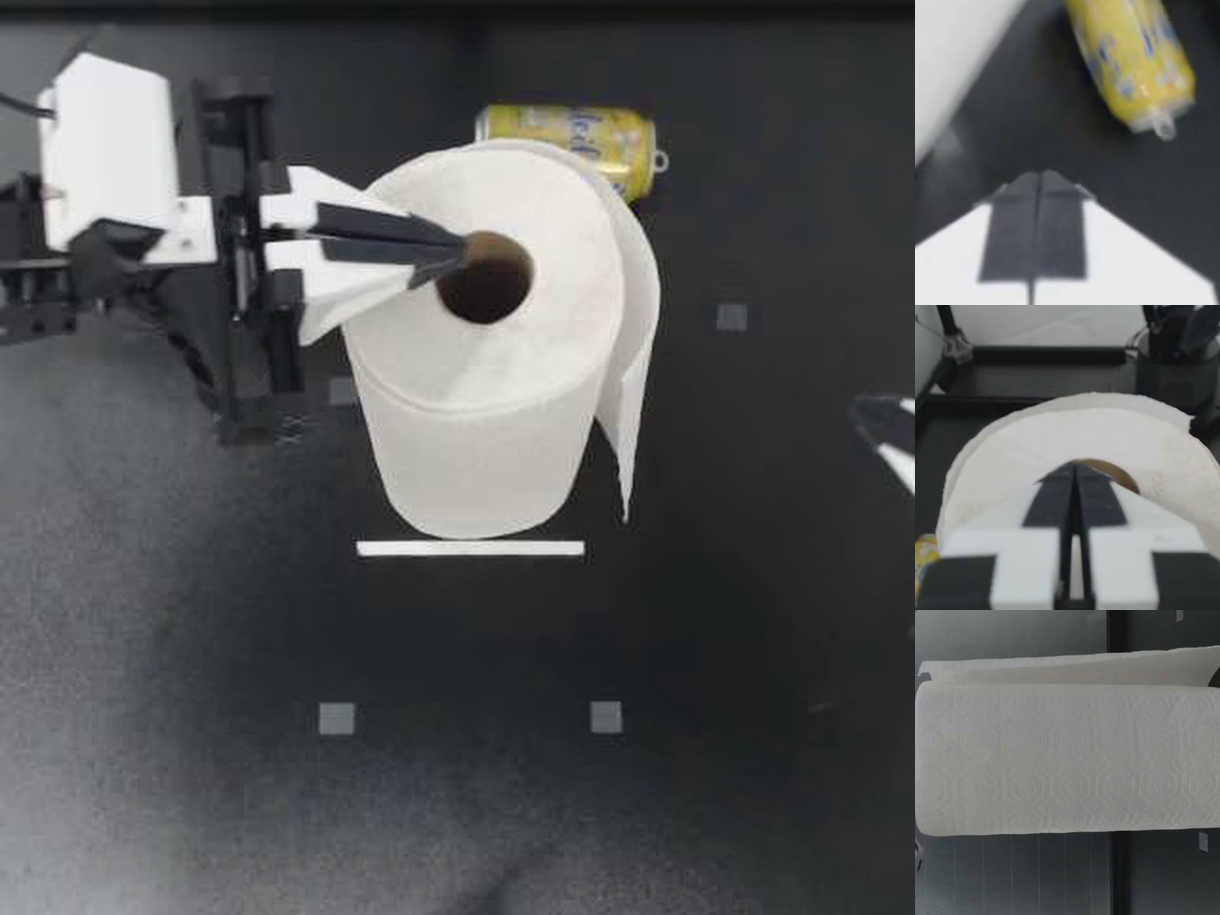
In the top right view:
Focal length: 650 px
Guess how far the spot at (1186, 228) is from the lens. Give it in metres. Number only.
0.500
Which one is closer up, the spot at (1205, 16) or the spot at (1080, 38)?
spot at (1080, 38)
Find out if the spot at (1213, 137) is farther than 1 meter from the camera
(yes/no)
No
